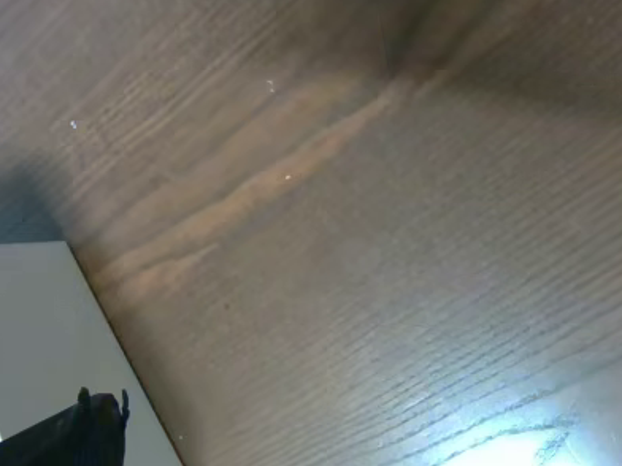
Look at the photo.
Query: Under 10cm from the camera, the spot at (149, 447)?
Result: no
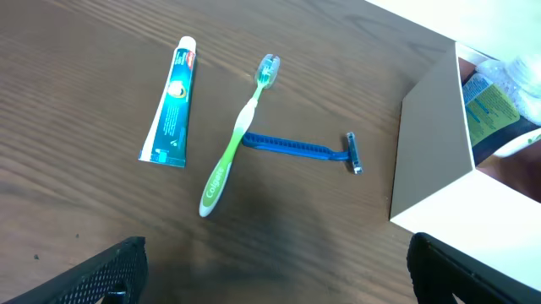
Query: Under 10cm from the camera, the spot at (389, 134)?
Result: no
